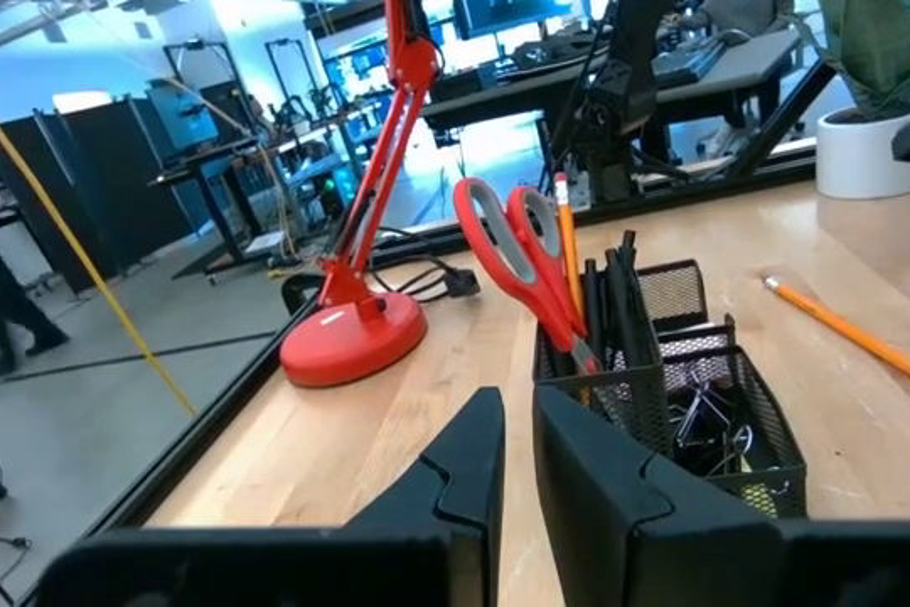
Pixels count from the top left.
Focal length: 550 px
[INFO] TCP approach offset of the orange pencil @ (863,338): 215 millimetres
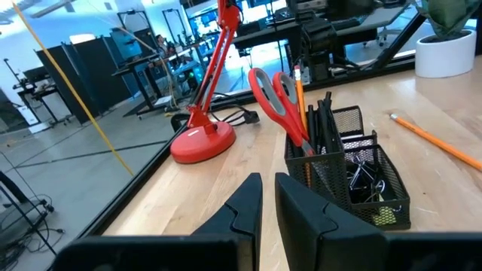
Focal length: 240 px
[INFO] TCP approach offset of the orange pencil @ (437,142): 208 millimetres
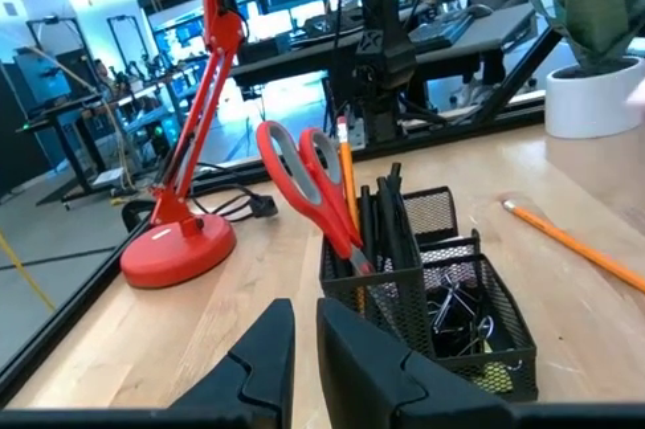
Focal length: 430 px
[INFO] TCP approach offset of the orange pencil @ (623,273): 177 millimetres
